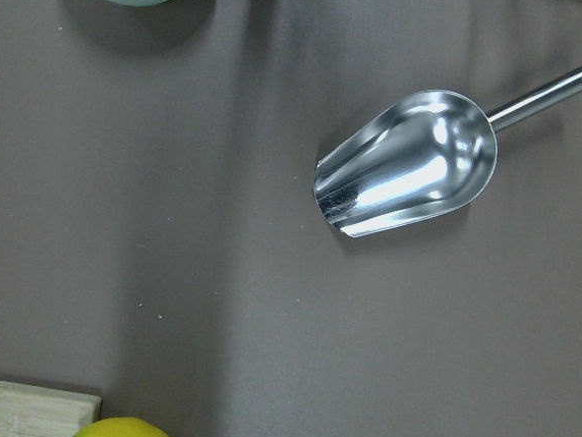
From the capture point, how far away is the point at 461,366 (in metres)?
0.402

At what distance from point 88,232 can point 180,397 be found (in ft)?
0.528

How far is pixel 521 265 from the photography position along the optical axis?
1.333 feet

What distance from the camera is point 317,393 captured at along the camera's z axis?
0.401 metres

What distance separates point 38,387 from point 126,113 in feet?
0.790

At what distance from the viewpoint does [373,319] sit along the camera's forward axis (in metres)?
0.404

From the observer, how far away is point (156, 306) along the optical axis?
40.3 centimetres

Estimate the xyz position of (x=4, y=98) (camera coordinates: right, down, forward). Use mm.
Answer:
(-246, -103, 409)

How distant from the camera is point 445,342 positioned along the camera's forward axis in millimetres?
403

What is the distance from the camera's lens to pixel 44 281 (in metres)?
0.403

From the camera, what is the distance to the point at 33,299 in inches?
15.83

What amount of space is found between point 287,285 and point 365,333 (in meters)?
0.079

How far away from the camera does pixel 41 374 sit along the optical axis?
39.9 cm

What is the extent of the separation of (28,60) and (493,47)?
406 mm

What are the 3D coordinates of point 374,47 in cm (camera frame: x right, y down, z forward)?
(7.4, -15.0, 41.4)

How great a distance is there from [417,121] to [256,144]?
136mm

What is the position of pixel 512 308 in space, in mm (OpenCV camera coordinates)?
(192, 78, 405)

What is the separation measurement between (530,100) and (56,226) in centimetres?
40.3
